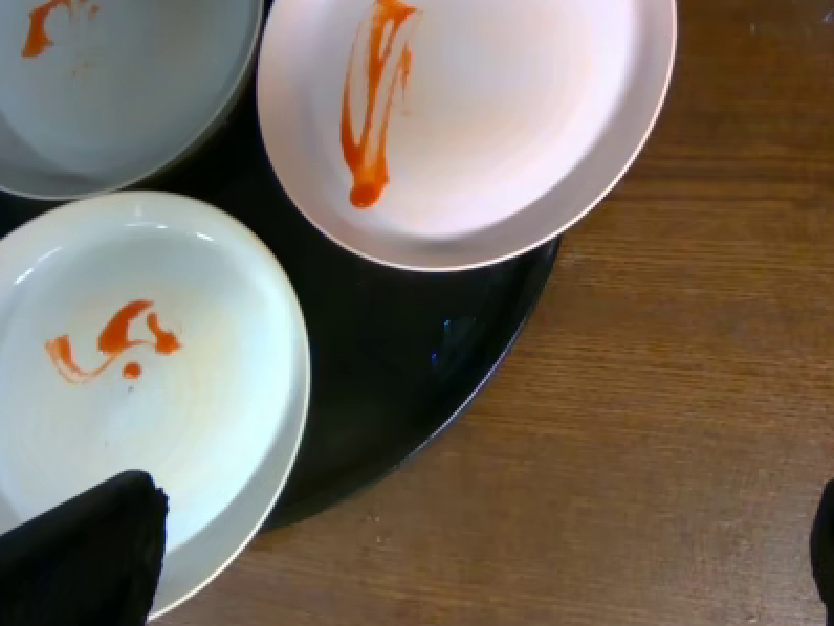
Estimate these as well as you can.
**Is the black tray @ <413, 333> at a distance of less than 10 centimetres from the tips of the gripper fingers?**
no

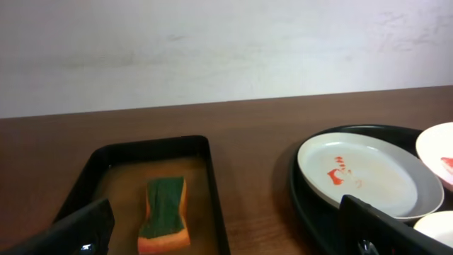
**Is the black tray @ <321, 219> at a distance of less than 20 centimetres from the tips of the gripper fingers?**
no

